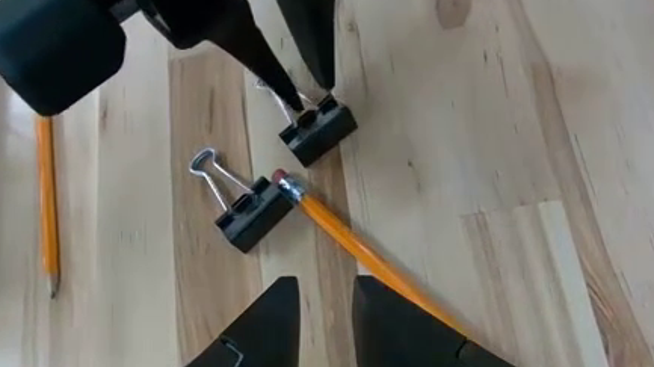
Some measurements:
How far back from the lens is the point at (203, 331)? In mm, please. ~219 mm
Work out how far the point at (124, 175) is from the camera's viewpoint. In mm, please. ~255 mm
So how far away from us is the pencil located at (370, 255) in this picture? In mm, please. ~213 mm
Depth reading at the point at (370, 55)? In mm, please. ~252 mm
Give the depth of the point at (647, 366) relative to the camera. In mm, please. ~186 mm
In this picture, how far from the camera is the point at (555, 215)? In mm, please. ~210 mm
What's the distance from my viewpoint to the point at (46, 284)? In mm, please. ~242 mm
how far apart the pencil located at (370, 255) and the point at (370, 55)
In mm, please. ~103 mm
